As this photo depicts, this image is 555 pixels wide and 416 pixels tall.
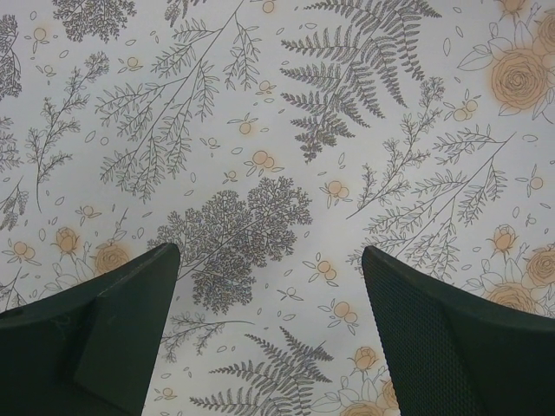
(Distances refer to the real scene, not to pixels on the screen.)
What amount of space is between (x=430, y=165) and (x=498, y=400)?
8.41 inches

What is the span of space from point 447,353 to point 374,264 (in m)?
0.055

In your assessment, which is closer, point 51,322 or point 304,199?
point 51,322

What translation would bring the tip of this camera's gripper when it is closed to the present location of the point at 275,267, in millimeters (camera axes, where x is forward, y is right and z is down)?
(112, 5, 25)

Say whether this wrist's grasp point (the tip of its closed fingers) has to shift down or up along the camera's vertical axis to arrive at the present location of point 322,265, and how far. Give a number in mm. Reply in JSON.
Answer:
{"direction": "down", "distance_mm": 24}

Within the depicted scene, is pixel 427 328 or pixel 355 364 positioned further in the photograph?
pixel 355 364

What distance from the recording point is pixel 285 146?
0.252m

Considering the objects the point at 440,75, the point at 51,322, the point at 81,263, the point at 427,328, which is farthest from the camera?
the point at 81,263

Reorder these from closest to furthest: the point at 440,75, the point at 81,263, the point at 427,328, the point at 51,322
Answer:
the point at 51,322, the point at 427,328, the point at 440,75, the point at 81,263

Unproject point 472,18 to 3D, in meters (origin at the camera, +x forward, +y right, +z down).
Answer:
(0.240, 0.144, -0.138)

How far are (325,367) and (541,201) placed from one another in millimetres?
207

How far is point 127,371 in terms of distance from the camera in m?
0.099

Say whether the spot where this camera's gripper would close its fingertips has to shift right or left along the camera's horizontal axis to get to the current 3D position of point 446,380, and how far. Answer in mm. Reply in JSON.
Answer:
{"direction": "right", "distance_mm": 42}

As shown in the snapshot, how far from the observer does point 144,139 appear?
25.5 cm

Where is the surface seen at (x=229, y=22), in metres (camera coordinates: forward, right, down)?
(0.245, -0.030, -0.137)

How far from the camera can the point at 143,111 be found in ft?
0.830

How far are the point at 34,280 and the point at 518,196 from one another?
1.246ft

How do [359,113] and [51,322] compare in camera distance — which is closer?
[51,322]

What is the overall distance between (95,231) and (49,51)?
0.139 meters

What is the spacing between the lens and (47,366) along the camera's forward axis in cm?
6.4

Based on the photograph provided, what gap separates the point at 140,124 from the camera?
254 millimetres

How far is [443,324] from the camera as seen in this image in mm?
79

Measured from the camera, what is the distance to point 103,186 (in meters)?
0.259

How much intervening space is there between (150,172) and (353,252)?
0.166 m

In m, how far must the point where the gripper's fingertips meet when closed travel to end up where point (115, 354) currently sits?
0.073

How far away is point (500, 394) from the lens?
0.062 m

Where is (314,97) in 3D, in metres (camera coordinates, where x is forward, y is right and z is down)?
(0.249, 0.032, -0.083)
